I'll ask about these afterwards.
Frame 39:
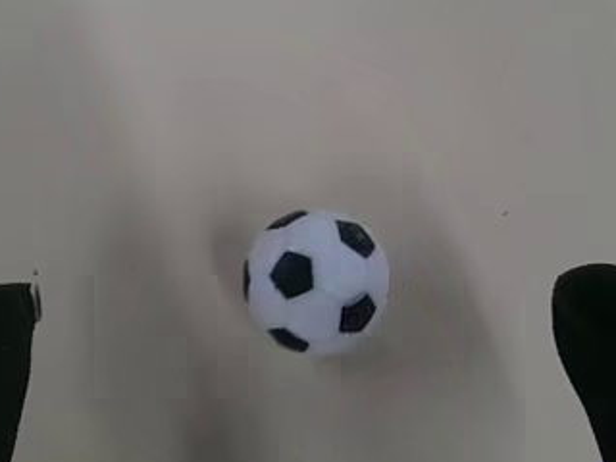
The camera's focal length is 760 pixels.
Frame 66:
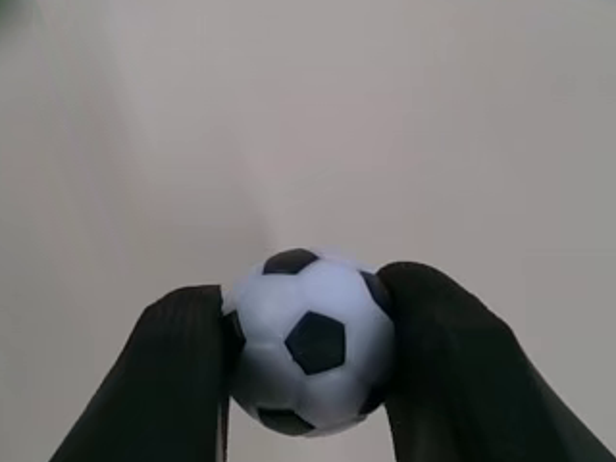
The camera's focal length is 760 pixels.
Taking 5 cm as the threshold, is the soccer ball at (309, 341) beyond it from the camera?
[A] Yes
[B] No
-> A
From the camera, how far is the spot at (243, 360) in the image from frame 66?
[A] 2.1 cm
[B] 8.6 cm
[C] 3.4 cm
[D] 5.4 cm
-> B
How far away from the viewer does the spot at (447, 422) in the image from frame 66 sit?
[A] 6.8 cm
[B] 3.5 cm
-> A
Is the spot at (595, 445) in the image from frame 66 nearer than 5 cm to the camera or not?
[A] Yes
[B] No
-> B
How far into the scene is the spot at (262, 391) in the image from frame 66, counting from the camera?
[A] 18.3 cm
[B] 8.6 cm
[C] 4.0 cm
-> B
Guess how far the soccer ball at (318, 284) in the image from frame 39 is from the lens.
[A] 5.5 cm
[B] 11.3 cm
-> B
